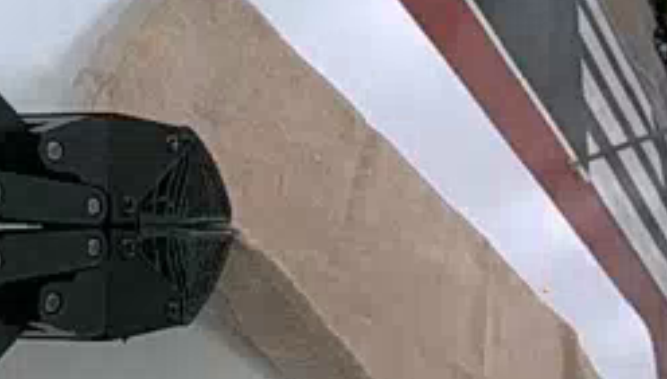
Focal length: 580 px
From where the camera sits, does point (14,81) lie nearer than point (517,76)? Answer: yes
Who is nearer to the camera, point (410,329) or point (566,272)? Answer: point (410,329)
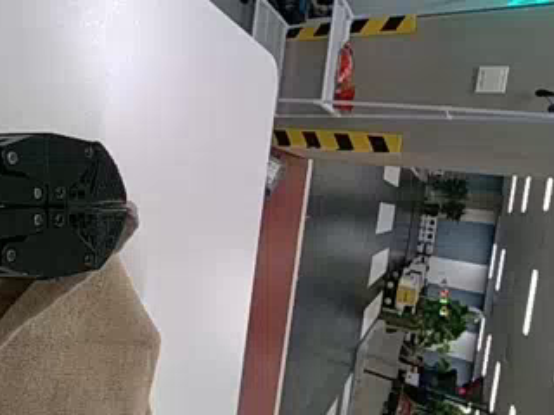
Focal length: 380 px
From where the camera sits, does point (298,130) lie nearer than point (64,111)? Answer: no
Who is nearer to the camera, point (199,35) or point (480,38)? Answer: point (199,35)
